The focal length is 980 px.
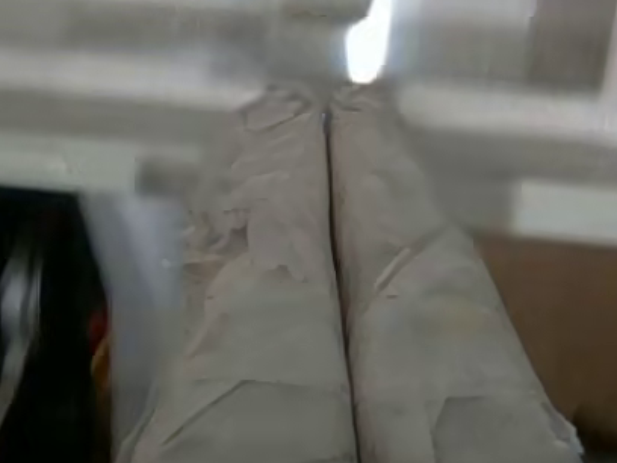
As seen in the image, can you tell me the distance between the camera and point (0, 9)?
18.45 inches

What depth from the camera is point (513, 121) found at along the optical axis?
0.357 m

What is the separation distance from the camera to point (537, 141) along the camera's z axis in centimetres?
35.0

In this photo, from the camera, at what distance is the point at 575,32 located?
402 millimetres

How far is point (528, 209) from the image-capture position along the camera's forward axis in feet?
1.023

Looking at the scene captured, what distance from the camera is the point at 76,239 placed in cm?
70.0

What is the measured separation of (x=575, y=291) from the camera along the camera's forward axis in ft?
3.122

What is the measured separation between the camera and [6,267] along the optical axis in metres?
0.708
